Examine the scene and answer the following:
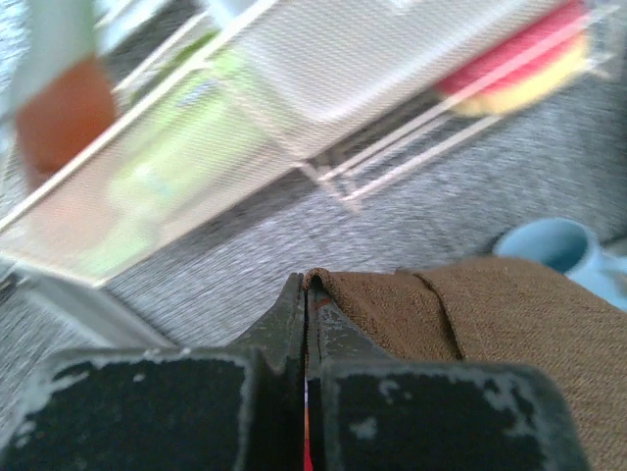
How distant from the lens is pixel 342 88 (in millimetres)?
213

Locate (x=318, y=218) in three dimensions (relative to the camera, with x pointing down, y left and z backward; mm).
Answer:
(-23, -7, -464)

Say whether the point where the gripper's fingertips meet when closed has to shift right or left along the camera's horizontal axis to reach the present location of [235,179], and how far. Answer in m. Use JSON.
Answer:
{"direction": "left", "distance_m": 0.045}

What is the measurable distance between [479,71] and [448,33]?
53 mm

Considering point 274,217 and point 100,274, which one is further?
point 274,217

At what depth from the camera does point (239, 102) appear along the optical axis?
20.3cm

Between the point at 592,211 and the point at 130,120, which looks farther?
the point at 592,211

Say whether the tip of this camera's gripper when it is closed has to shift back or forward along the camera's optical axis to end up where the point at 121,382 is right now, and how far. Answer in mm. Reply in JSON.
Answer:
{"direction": "back", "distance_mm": 116}

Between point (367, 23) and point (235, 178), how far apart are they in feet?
0.395

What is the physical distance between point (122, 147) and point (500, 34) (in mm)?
220

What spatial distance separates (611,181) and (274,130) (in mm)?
412

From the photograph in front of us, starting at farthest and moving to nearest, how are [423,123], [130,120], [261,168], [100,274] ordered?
[423,123] > [100,274] > [261,168] > [130,120]

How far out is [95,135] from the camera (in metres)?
0.208

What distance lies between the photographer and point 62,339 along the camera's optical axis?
0.470 meters

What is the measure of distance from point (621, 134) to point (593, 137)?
28 millimetres

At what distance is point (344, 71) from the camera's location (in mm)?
206

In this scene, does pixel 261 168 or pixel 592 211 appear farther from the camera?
pixel 592 211

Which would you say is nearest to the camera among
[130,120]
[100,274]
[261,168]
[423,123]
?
[130,120]

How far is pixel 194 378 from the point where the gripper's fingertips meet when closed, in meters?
0.117

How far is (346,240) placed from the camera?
48.2 cm

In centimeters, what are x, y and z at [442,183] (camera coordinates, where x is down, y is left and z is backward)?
(-6.1, -14.7, -43.7)

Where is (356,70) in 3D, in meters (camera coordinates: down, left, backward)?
(-0.090, -0.023, -0.207)

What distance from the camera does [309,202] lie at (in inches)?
17.77

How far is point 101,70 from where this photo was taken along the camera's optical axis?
0.211 metres

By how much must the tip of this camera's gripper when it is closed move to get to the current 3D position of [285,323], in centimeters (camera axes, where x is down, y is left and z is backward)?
(0.3, 0.1, 5.5)

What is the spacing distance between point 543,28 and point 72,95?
0.275 meters

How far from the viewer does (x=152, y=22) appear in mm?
333
